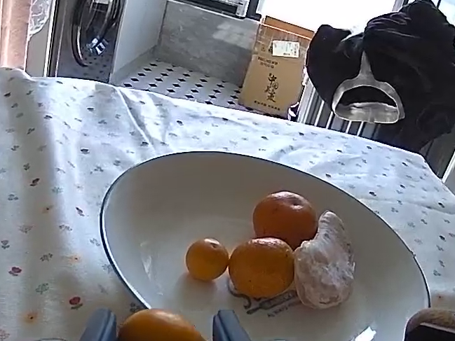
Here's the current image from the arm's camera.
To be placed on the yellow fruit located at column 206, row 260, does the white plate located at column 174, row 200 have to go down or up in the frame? Down.
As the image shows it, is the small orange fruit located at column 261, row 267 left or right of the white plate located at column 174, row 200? Right.
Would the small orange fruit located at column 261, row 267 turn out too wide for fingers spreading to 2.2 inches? No.
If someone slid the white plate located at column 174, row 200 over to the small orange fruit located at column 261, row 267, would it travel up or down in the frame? Down.
